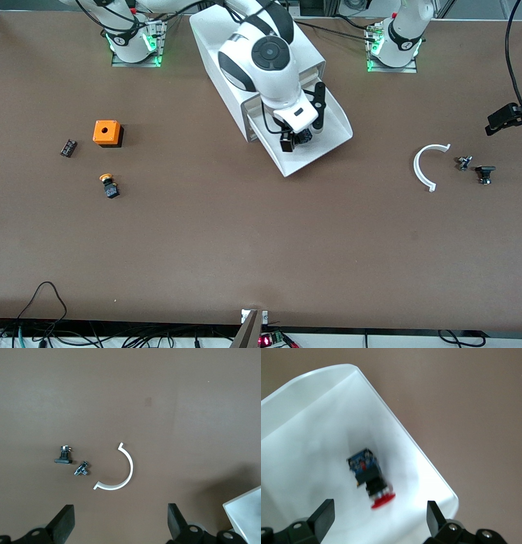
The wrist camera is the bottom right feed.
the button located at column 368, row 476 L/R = Left.
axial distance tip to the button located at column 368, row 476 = 53 mm.
